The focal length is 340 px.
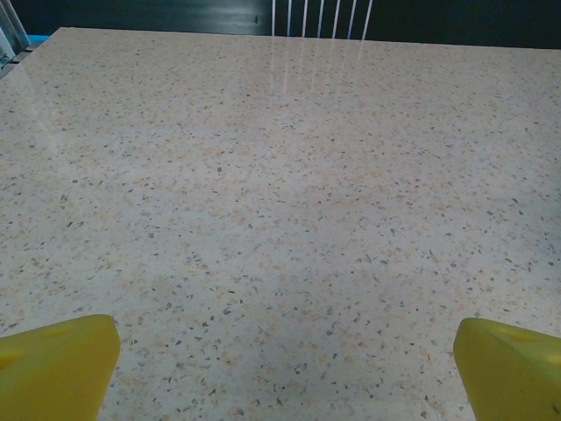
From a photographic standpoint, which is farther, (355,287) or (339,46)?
(339,46)

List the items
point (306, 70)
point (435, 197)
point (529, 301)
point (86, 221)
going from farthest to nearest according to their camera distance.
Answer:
1. point (306, 70)
2. point (435, 197)
3. point (86, 221)
4. point (529, 301)

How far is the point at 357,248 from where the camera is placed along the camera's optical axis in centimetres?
20.6

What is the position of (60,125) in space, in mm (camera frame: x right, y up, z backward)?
(-180, 69, -276)

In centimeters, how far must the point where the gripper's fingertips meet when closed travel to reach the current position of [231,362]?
8.0

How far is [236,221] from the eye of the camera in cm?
21.6

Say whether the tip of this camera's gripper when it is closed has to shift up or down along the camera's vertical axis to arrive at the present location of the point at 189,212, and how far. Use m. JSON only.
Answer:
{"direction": "up", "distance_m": 0.033}

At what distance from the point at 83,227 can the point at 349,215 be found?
0.17 metres

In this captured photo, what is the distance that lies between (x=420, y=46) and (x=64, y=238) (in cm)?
42.5

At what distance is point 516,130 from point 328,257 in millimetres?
228

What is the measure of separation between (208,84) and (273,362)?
26.5 centimetres

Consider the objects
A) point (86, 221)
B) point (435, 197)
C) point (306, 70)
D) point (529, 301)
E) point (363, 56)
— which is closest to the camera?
point (529, 301)

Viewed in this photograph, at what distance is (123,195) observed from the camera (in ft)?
0.75

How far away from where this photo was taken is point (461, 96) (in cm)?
33.5

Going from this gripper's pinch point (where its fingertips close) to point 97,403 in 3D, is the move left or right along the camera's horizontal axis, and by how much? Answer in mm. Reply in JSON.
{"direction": "left", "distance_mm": 48}

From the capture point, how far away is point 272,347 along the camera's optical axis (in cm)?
16.5

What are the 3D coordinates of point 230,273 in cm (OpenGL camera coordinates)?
(-2.8, -3.5, -19.1)

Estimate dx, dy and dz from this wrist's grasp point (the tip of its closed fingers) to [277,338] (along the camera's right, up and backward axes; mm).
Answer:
(-3, -29, -75)

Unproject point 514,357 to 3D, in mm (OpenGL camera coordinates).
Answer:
(49, -31, -70)

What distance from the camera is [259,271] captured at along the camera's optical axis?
0.633ft

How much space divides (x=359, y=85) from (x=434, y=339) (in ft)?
0.84

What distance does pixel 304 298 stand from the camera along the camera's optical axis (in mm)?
183

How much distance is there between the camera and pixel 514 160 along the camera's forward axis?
10.65 inches

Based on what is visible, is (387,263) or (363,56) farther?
(363,56)

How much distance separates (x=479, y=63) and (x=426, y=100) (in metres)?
0.12

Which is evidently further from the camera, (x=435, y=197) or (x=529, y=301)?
(x=435, y=197)

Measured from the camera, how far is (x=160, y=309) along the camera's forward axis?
0.17 metres
